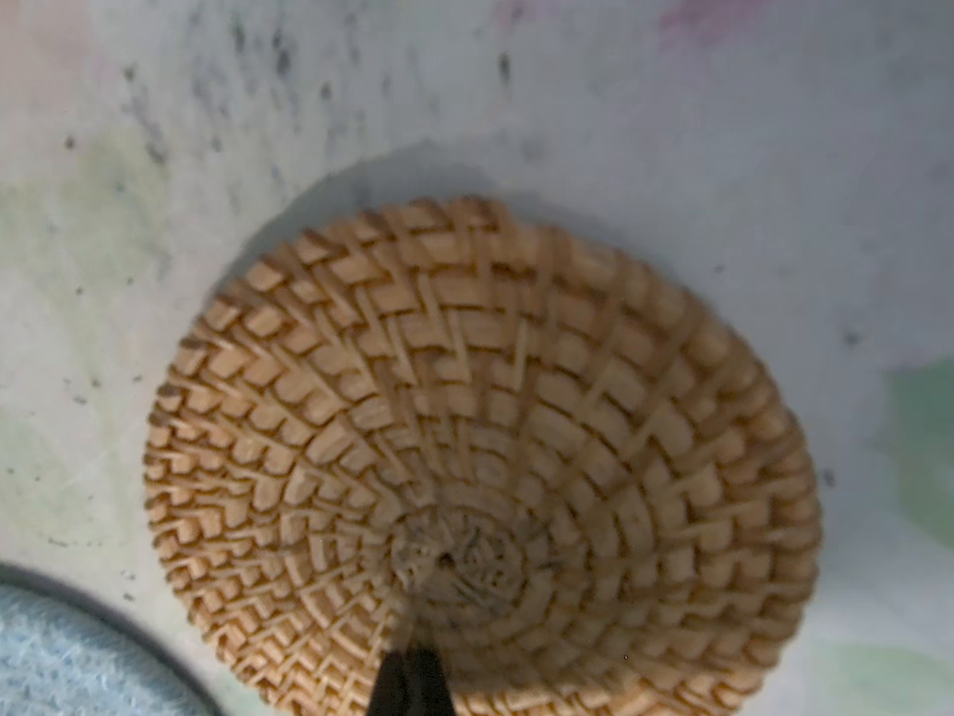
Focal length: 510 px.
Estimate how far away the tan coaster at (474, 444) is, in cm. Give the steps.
Actual span ≈ 9.9 cm
Opposite edges: (170, 371), (794, 629)
Apparent span = √((794 − 170)² + (629 − 371)²) = 675 px
Depth = focal length × actual span ÷ apparent span = 510 × 9.9 ÷ 675 = 7.5 cm
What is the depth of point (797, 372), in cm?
6.9
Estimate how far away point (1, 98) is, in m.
0.076
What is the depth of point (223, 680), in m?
0.116
